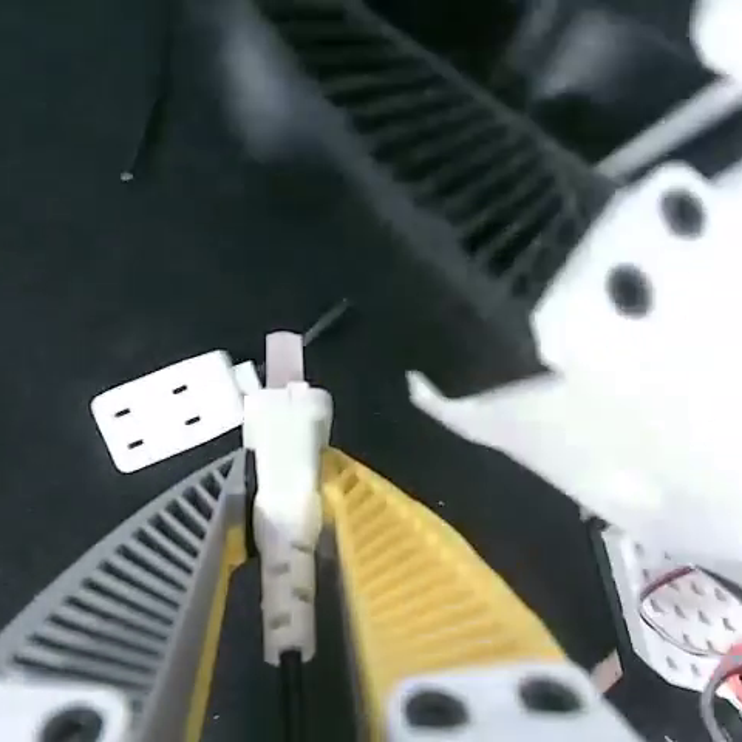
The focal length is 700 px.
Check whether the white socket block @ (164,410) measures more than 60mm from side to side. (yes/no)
no

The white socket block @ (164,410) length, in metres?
Looks like 0.052m.

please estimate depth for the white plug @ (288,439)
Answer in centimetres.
Its depth is about 12.5cm.

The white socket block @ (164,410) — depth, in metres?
0.255m.

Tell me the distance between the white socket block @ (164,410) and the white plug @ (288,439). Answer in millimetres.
Roughly 139mm in a straight line.

